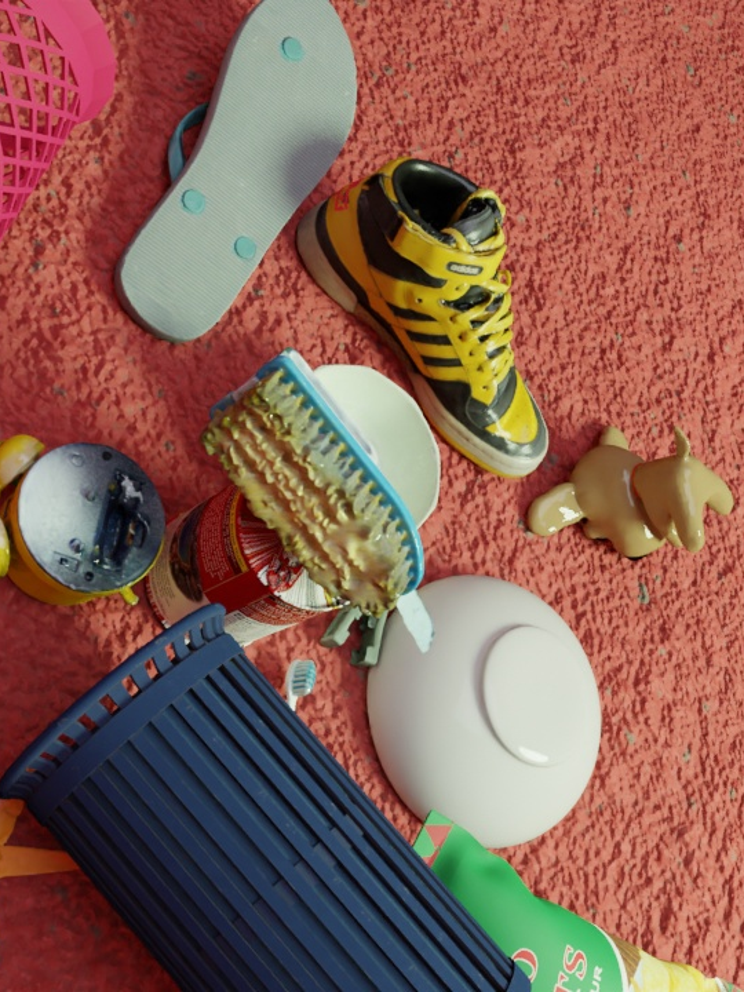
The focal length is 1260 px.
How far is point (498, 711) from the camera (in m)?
0.77
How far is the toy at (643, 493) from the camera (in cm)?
90.7
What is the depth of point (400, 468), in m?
0.72
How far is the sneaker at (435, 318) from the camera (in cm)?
84.4
